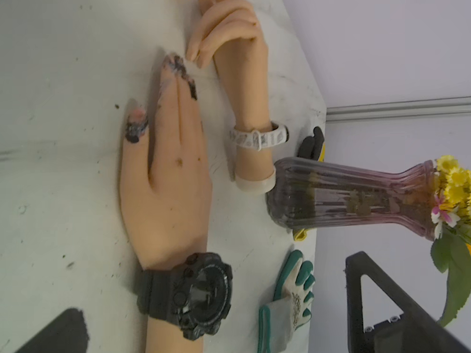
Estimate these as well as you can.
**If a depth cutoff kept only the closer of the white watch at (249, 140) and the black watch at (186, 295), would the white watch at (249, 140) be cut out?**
yes

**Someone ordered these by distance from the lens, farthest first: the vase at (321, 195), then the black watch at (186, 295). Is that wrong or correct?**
correct

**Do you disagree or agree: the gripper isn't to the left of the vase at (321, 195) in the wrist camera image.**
disagree

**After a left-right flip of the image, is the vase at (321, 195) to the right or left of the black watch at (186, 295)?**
left

